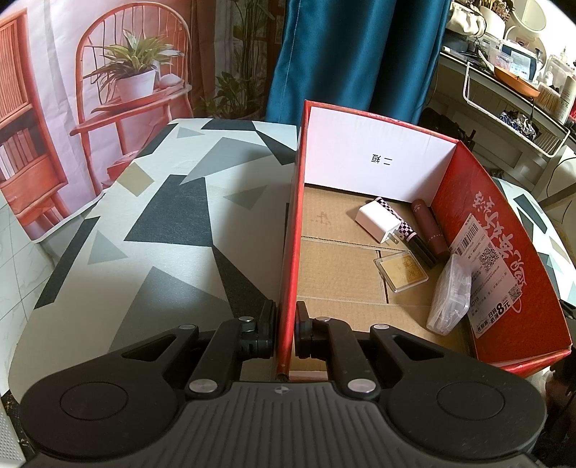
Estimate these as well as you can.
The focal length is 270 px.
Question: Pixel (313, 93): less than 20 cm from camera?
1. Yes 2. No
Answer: 2

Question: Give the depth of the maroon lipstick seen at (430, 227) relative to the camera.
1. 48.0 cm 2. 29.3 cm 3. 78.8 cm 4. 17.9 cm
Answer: 2

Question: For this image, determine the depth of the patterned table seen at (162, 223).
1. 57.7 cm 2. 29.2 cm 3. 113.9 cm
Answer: 2

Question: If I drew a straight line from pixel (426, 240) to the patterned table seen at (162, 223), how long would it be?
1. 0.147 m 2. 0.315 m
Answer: 2

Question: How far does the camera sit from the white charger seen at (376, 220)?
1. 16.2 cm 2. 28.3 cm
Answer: 2

